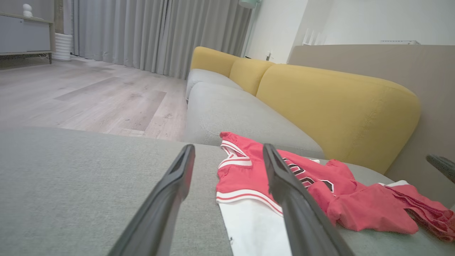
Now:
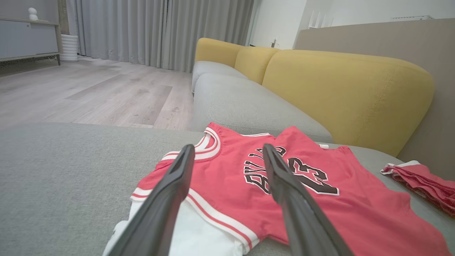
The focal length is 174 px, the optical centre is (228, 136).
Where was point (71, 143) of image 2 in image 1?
[58, 151]
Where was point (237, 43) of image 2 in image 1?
[233, 53]
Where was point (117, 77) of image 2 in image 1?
[109, 79]
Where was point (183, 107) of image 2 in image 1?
[176, 114]
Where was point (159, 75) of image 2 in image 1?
[153, 80]
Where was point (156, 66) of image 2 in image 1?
[150, 71]
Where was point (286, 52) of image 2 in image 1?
[281, 67]
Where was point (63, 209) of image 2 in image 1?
[46, 228]
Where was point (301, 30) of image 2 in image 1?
[295, 46]
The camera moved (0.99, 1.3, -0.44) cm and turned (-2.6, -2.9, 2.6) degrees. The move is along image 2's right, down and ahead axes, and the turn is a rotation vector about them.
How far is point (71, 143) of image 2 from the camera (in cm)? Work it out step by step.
In image 1: (58, 151)
Lens distortion: too large to triangulate
Estimated depth ~ 28.9 cm
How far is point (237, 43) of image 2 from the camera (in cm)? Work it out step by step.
In image 1: (233, 53)
Lens distortion: small
Without the rotation = (233, 53) rotated by (2.6, 2.9, -2.6) degrees = (238, 43)
Disparity in x = 238 - 237 = 1 px, too small to triangulate
Estimated depth ~ 338.8 cm
